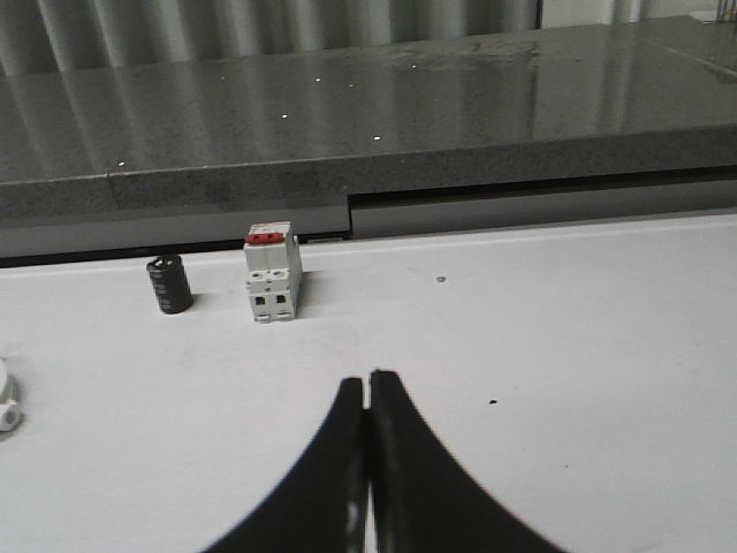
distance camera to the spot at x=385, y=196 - 59.8 cm.
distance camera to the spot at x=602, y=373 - 39.8 cm.
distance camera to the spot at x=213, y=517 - 32.7 cm.
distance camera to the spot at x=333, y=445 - 8.5 cm.
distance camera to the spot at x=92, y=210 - 56.7 cm.
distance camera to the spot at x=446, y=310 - 47.9 cm.
